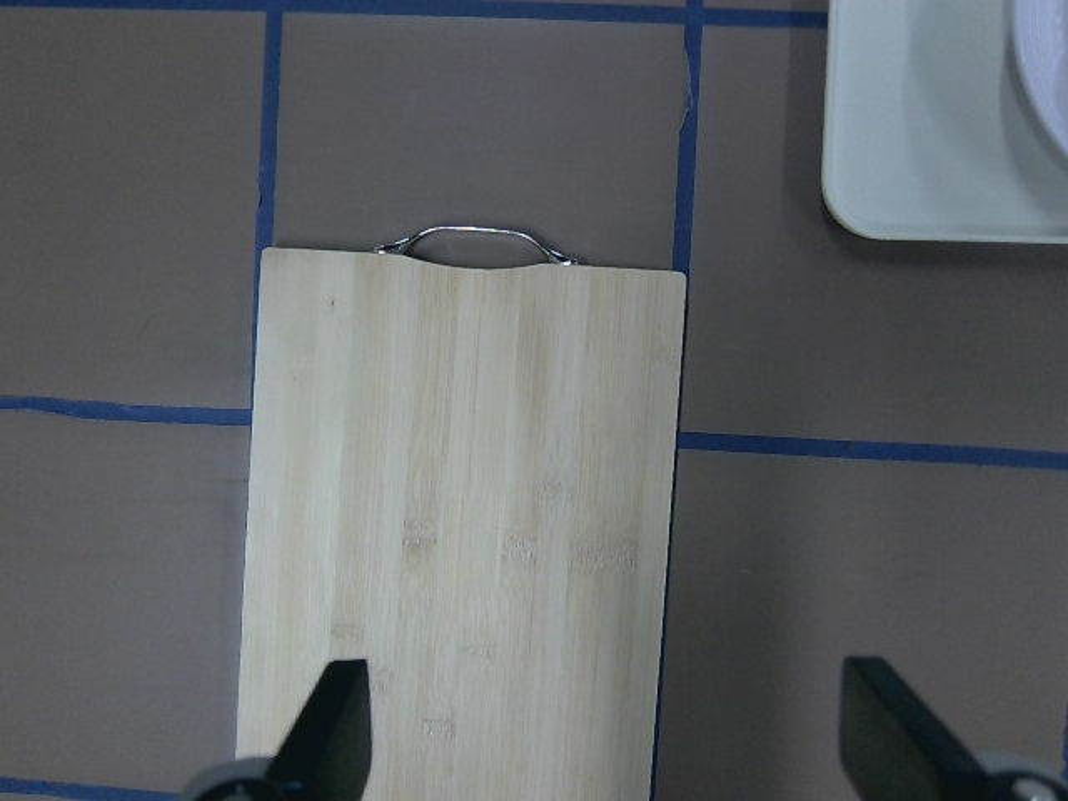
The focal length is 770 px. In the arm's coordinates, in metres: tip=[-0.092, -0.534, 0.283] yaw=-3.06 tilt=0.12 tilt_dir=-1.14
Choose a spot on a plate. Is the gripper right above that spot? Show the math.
Plate: pixel (1037, 70)
Spot straight below the gripper: (585, 504)
Offset right in the image ≈ 0.252 m
Offset up in the image ≈ 0.237 m
Image right, in the arm's axes = (cos(yaw), sin(yaw)) = (cos(-3.06), sin(-3.06)) = (-0.997, -0.082)
Image up, in the arm's axes = (-sin(yaw), cos(yaw)) = (0.082, -0.997)
Move = offset right × image right + offset up × image up = 0.252 × (-0.997, -0.082) + 0.237 × (0.082, -0.997) = (-0.232, -0.257) m
New position = tip + move = (-0.092, -0.534) + (-0.232, -0.257) = (-0.324, -0.791) m
Distance to move = √((-0.232)² + (-0.257)²) = 0.346 m
Lined up (within 0.02 m)? 0.346 ≥ 0.02, so no
